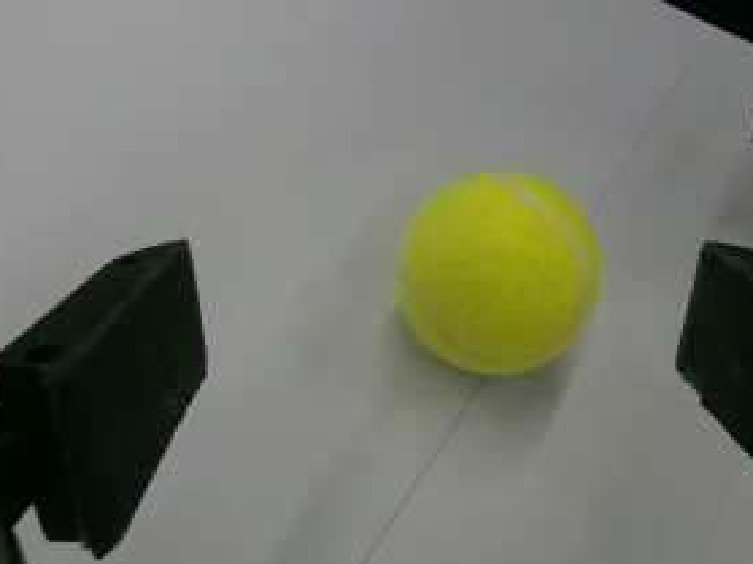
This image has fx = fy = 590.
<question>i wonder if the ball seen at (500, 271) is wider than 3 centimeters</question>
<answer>yes</answer>
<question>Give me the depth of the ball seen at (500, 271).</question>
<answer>16.4 centimeters</answer>
